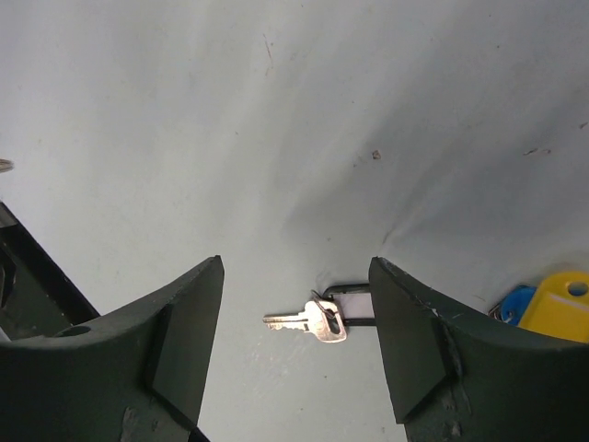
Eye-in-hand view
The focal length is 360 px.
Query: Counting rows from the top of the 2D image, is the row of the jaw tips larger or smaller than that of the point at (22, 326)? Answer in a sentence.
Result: The row number is smaller for the jaw tips.
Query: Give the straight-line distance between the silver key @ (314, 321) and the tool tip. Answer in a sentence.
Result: The separation between the fingertips and the silver key @ (314, 321) measures 5.5 cm.
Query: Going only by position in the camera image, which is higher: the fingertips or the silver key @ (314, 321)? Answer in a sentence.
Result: The fingertips are higher in the camera image.
